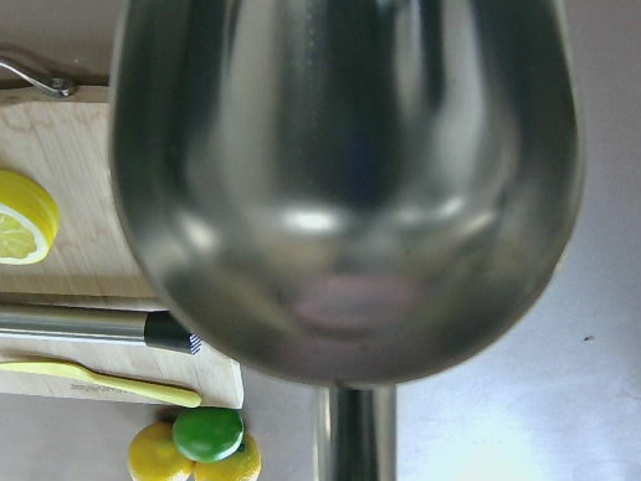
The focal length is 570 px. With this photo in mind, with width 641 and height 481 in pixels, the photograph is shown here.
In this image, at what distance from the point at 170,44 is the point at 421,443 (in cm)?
54.8

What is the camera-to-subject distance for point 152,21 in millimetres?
124

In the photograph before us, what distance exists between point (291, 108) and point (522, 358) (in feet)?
1.35

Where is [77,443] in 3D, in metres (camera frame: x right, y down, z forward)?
(-0.275, 0.230, 0.648)

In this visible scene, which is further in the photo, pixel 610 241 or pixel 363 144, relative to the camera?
pixel 610 241

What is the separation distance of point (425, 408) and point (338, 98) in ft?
1.55

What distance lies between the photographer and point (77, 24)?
271 millimetres

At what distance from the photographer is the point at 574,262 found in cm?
37.6

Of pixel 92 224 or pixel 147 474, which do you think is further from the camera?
pixel 147 474

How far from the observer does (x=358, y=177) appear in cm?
10.3

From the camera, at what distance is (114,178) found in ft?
0.43

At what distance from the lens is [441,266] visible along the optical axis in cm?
10.7

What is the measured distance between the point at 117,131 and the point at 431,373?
8.9 cm

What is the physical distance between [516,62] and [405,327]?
80mm

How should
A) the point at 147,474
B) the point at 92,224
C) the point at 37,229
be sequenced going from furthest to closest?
the point at 147,474 → the point at 92,224 → the point at 37,229

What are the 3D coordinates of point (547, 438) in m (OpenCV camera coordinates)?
(0.217, 0.189, 0.564)

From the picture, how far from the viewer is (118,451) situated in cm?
65.8

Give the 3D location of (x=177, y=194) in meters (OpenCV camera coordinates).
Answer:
(-0.029, -0.009, 0.115)

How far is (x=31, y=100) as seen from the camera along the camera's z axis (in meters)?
0.29

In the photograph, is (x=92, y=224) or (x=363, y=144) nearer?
(x=363, y=144)

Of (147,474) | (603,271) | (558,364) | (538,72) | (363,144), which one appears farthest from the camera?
(147,474)

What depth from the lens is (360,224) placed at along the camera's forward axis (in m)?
0.10

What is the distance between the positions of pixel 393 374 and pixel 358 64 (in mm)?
63
